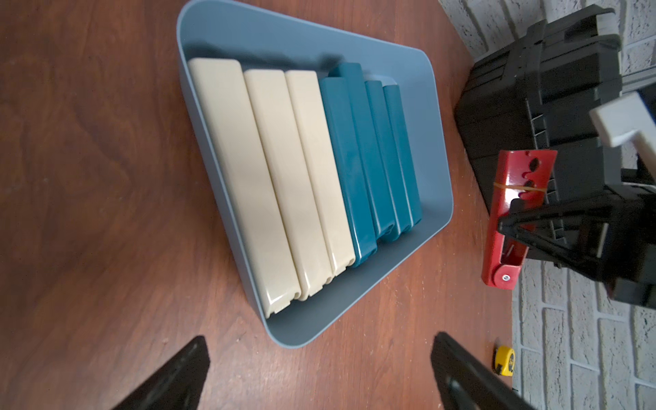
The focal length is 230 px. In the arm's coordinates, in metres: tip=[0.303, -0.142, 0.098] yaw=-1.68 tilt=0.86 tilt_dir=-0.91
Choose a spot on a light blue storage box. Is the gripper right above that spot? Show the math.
Light blue storage box: at (224, 29)
Where the gripper would land: (265, 305)
Error right in the image: about -0.028 m
Error up in the image: about 0.153 m
Image right, in the arm's axes = (cos(yaw), sin(yaw)) = (cos(-1.68), sin(-1.68)) = (-0.109, -0.994)
Image up, in the arm's axes = (-sin(yaw), cos(yaw)) = (0.994, -0.109)
Move = error right * image right + error up * image up = -0.028 * (-0.109, -0.994) + 0.153 * (0.994, -0.109) = (0.155, 0.011) m
Goal = tip + move = (0.303, -0.142) + (0.155, 0.011) = (0.458, -0.131) m
Length of the move = sqrt(0.155^2 + 0.011^2) = 0.155 m
Lined up (within 0.02 m)? 0.155 >= 0.02, so no
